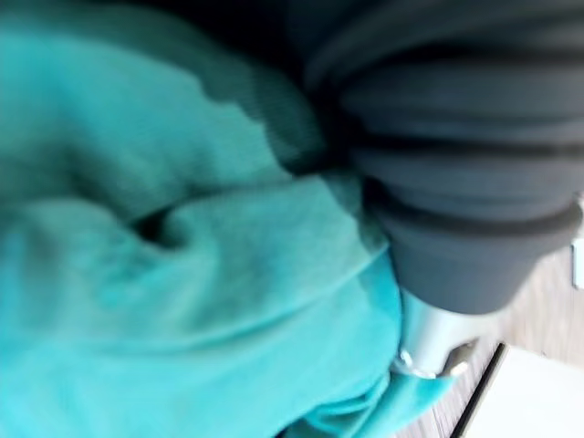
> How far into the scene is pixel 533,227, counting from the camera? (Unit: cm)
8cm
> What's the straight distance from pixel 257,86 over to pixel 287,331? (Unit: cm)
7cm
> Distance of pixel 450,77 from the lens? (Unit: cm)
6cm
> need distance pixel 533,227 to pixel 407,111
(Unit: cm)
5cm
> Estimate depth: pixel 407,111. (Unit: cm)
7cm
